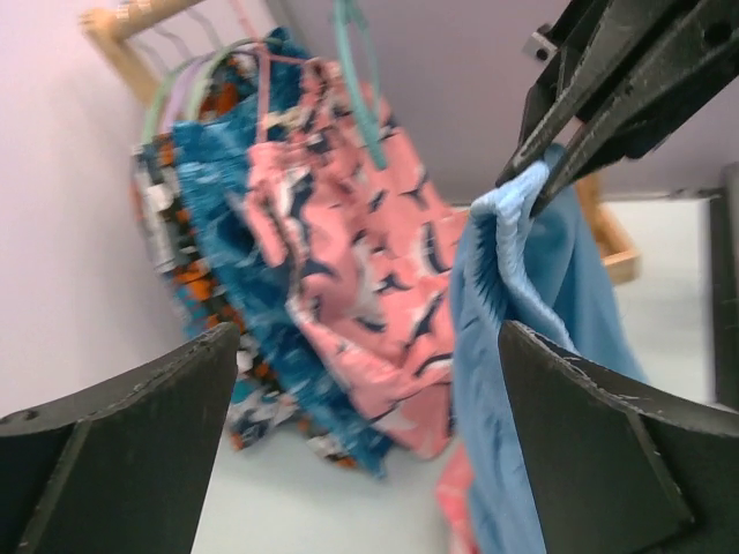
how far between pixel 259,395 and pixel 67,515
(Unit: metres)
0.630 metres

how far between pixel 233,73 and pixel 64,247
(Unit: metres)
0.315 metres

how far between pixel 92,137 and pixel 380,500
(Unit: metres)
0.613 metres

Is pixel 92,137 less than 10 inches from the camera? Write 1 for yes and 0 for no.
0

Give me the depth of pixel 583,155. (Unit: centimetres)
16.2 centimetres

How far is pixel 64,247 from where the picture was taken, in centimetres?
56.1 centimetres

